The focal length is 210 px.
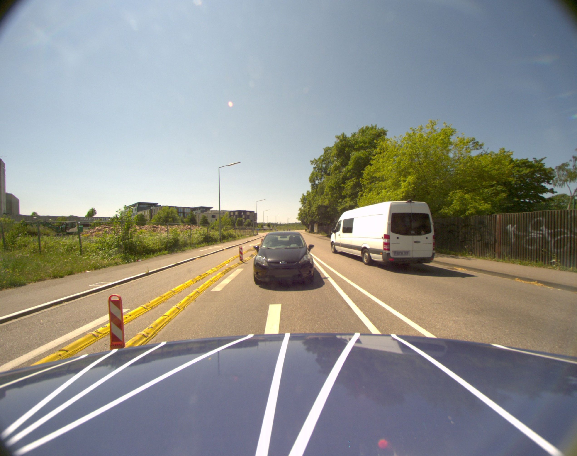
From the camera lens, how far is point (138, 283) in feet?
22.2

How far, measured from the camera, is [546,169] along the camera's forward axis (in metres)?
40.8

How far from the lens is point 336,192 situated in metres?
23.9

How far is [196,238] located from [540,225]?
20.5 metres

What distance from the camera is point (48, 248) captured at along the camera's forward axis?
12.0 meters

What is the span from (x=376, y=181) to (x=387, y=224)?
1141 centimetres

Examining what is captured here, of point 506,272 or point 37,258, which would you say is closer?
point 506,272

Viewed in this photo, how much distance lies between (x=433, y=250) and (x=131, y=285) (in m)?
9.60

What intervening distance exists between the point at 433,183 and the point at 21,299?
17.0 m

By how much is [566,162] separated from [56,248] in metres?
86.3

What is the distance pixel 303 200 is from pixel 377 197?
46.3 meters

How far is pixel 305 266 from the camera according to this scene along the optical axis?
18.2ft

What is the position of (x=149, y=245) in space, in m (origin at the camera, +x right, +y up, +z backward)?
(-7.97, -1.01, -11.80)

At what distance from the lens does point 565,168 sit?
47244 millimetres

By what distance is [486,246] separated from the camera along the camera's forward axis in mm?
9644

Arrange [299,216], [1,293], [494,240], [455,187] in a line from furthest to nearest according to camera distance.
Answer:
1. [299,216]
2. [455,187]
3. [494,240]
4. [1,293]

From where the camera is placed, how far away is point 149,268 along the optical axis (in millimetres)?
8794

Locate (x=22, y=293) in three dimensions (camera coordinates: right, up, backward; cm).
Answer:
(-713, -176, -550)

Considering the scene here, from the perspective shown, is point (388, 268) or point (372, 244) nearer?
point (388, 268)

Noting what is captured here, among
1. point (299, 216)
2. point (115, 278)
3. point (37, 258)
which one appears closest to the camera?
point (115, 278)

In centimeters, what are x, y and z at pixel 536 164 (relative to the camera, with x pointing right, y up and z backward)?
(5062, 1294, -4233)

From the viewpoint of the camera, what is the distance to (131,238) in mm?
10501

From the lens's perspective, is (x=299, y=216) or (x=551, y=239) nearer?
(x=551, y=239)
